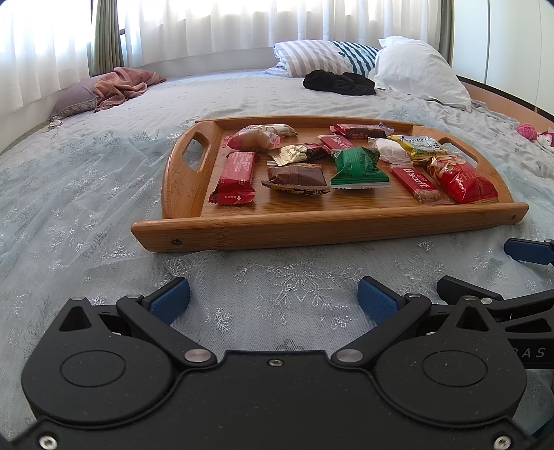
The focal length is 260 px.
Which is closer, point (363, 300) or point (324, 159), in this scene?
point (363, 300)

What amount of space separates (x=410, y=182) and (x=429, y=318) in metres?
0.180

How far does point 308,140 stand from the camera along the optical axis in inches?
12.87

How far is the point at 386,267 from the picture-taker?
0.161m

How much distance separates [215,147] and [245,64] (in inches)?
56.62

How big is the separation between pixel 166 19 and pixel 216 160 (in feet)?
5.278

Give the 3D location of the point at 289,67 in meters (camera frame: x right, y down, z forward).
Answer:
(0.061, -0.673, 1.013)

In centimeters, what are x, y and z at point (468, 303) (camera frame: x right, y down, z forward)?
(7.3, 3.2, 7.4)

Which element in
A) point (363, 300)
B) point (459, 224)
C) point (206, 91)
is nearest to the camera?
point (363, 300)

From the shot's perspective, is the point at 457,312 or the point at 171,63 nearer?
the point at 457,312

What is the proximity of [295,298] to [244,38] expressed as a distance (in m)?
1.672

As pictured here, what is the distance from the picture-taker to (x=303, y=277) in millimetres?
155

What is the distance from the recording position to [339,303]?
13.9 centimetres

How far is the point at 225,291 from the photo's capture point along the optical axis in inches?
5.76

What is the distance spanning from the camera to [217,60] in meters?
1.394

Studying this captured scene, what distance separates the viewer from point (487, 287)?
0.136 meters

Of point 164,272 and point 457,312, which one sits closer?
point 457,312

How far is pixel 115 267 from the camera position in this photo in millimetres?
156

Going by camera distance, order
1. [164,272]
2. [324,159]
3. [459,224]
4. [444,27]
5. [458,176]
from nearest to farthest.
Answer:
[164,272] → [459,224] → [458,176] → [324,159] → [444,27]

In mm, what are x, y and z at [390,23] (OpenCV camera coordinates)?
(770, -1311, 1240)

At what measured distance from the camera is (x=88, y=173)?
274 millimetres

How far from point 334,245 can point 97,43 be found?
172.2 cm

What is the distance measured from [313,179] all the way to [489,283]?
6.50 inches
